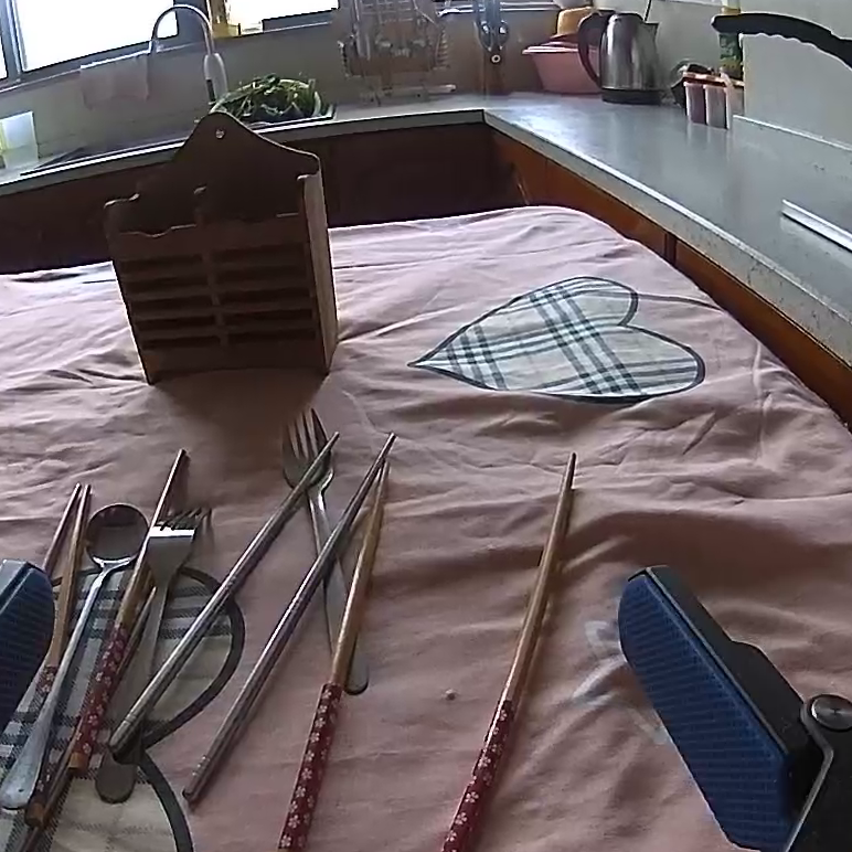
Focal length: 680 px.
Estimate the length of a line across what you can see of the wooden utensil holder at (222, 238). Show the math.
Real size ≈ 18.8 cm
Edge pixels: (205, 117), (230, 369)
Apparent size = √((230 - 205)² + (369 - 117)²) = 253 px
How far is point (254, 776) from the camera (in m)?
0.21
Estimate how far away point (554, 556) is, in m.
0.27
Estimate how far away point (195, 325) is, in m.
0.48
